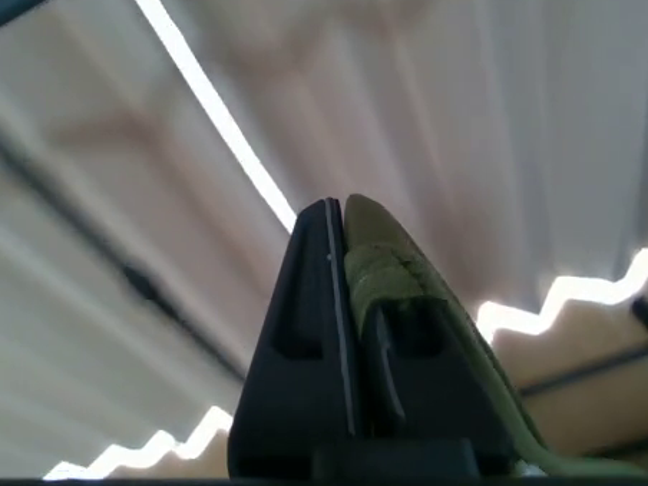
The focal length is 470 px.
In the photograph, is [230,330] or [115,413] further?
[115,413]

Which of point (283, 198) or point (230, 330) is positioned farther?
point (230, 330)

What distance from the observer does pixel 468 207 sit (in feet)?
2.951

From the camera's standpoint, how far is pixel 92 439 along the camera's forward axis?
4.194 ft

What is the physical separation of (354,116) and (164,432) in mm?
1053

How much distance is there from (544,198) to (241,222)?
0.574 m

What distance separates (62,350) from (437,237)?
81.5 cm

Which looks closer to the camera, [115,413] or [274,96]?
[274,96]

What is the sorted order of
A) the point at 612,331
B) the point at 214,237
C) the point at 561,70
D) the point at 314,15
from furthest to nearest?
the point at 612,331 → the point at 214,237 → the point at 561,70 → the point at 314,15

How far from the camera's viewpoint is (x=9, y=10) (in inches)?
12.51

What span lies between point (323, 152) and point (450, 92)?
0.701ft

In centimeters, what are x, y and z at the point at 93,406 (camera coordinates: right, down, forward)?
(-56.9, 40.3, 115.6)

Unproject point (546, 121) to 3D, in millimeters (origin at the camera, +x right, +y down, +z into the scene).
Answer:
(368, -204, 800)

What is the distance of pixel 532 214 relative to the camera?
914 millimetres

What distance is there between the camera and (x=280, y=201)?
779mm

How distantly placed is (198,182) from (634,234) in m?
0.892

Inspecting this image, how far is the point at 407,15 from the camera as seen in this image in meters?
0.639

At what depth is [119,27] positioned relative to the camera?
56.4 centimetres

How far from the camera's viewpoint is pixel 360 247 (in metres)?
0.104

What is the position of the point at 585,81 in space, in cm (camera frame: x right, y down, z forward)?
(40.6, -25.3, 75.1)

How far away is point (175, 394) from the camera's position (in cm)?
122.3

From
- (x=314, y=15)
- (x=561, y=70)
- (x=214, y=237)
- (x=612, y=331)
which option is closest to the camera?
(x=314, y=15)

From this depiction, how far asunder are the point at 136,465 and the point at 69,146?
111.4 cm
